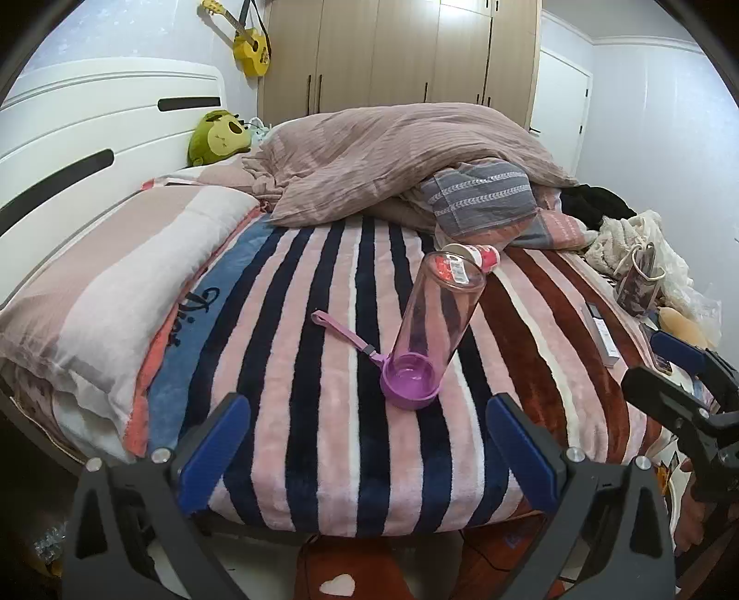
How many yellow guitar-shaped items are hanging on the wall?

One

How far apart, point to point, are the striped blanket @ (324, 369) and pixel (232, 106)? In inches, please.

73.0 inches

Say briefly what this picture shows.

A robot gripper's view of a bed with a striped cover, with a clear bottle with a purple lid lying on it.

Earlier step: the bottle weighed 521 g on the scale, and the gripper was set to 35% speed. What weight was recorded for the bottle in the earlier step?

521 g

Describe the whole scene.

A bedroom is seen past dark gripper jaws with blue pads, facing a bed with a striped cover and a white headboard. A bottle lies in the middle of the bed, with a rumpled duvet heaped behind it and a pillow on the left. Tall wooden cupboards and a white door are at the back of the room.

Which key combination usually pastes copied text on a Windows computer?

Ctrl+V

